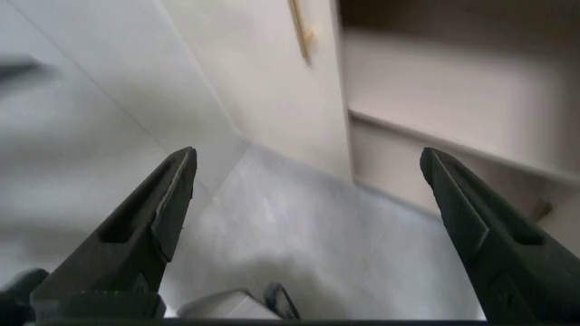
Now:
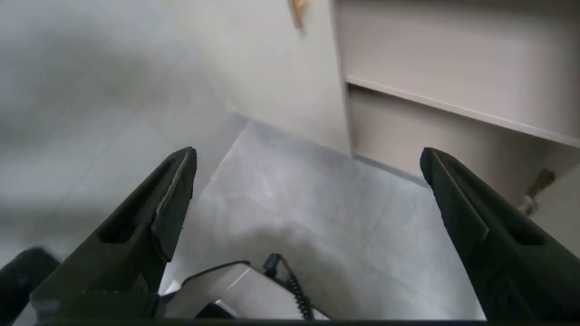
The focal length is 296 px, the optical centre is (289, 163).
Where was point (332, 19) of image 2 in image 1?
[336, 53]
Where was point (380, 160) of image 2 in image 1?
[381, 189]
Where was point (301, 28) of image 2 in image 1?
[307, 58]
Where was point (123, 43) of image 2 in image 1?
[140, 69]
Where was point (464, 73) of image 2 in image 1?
[461, 107]
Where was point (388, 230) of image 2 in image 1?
[388, 259]
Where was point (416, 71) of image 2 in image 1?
[415, 103]
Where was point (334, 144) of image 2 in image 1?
[337, 171]
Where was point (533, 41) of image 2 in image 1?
[525, 79]
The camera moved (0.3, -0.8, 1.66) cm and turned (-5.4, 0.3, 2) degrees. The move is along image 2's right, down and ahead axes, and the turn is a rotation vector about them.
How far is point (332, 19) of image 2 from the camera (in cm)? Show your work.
In image 1: (336, 53)
Lens distortion: small
With the camera's turn undone = (336, 53) rotated by (5.4, -0.3, -2) degrees = (332, 18)
Parallax in y = 18 − 19 = -1 px, too small to triangulate
Depth by eye ≈ 39.1 cm
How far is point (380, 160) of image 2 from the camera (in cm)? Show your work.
In image 1: (381, 189)
Lens distortion: small
With the camera's turn undone = (381, 189) rotated by (5.4, -0.3, -2) degrees = (379, 158)
Parallax in y = 158 − 160 = -2 px, too small to triangulate
Depth by eye ≈ 79.4 cm
